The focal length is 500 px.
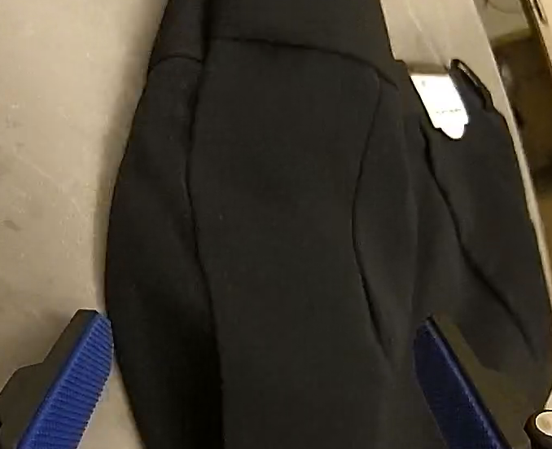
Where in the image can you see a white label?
[441, 105]

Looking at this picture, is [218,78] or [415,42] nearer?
[218,78]

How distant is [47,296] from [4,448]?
0.070 m

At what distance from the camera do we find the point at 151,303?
0.142 m

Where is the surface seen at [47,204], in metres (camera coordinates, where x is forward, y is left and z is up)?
(0.134, 0.065, 0.005)

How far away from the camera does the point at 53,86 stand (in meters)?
0.139

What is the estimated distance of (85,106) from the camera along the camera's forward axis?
0.146 m

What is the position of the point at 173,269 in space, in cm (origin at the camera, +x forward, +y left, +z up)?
(14.4, 3.0, -1.3)

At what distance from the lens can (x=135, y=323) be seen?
140 millimetres

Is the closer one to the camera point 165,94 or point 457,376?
point 457,376

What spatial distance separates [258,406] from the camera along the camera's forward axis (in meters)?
0.143

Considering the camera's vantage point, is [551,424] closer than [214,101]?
Yes

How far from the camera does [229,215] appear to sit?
154 millimetres

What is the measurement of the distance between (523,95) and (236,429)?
71.67 inches

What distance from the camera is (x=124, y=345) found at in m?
0.138

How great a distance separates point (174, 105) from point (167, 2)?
1.91 inches

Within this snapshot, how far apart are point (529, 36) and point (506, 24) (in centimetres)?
10.3

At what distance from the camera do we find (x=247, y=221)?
0.514 ft
